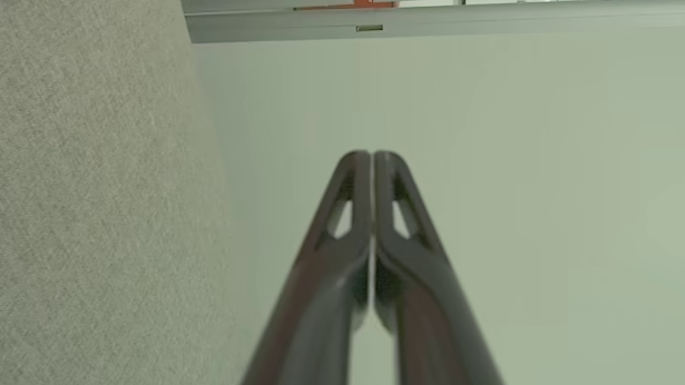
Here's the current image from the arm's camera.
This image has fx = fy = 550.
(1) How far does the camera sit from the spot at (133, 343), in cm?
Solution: about 29.5 centimeters
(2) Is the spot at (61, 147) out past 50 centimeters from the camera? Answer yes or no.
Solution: no
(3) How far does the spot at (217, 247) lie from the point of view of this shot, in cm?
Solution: about 43.2 centimeters
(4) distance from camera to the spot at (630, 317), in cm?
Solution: about 98.3 centimeters
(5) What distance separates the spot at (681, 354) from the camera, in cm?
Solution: about 103.6 centimeters
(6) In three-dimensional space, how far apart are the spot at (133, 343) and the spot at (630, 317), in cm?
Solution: about 94.3 centimeters
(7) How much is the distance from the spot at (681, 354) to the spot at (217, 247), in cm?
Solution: about 98.9 centimeters
